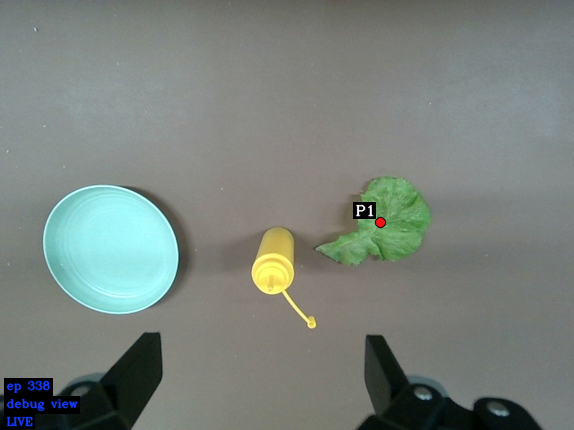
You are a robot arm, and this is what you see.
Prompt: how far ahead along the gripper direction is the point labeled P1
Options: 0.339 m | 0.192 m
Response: 0.339 m

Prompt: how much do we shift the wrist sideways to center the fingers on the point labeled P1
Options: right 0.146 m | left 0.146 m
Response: right 0.146 m

